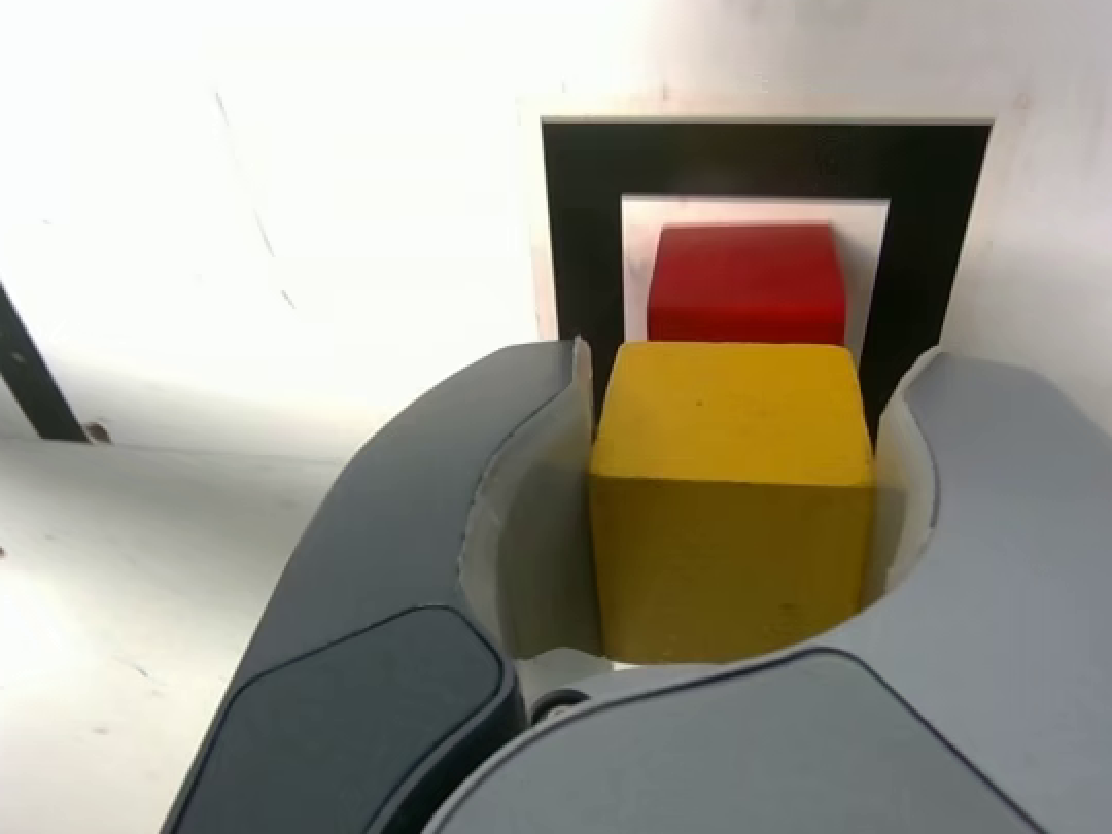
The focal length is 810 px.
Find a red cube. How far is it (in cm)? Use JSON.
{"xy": [746, 283], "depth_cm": 16.7}
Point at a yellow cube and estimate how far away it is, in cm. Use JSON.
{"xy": [730, 495], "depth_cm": 10.7}
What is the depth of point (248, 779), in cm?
6.4
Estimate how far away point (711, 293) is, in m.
0.165
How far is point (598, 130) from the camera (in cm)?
18.2
